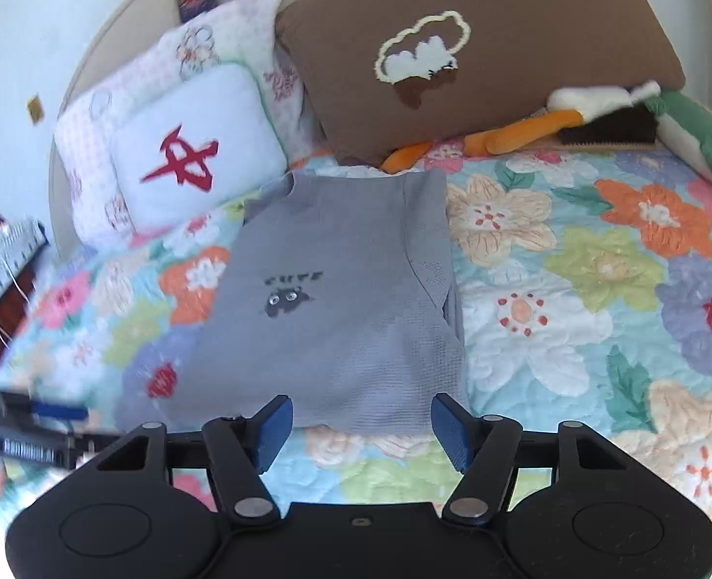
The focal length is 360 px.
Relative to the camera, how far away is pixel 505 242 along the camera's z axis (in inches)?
14.17

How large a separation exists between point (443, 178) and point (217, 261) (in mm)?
308

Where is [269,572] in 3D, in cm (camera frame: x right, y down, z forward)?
(-1.3, 4.0, 3.9)

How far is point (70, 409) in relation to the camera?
13.04 inches

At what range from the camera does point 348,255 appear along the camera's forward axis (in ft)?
1.264

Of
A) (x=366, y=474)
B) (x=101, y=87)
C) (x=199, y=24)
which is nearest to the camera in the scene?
(x=366, y=474)

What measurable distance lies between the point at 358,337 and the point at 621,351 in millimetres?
225

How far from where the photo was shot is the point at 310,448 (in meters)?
0.247

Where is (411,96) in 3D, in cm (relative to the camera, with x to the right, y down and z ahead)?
(8.0, -28.4, 47.6)

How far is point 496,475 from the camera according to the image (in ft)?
0.207

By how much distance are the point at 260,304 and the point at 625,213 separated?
434 millimetres

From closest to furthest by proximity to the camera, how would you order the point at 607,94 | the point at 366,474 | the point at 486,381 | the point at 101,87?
the point at 366,474, the point at 486,381, the point at 607,94, the point at 101,87

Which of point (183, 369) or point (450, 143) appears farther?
point (450, 143)

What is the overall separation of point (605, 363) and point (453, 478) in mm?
150

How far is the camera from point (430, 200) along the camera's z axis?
0.368 m

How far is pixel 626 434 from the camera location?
187 millimetres

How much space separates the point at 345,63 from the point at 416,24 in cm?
12.6

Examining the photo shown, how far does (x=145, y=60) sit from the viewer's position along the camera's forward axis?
1.736ft

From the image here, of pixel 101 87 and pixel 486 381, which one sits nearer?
pixel 486 381

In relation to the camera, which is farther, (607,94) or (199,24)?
(199,24)

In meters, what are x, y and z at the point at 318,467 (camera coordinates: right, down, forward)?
(-0.027, 0.124, 0.234)

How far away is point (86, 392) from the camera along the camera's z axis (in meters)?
0.377

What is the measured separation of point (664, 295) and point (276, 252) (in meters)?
0.423
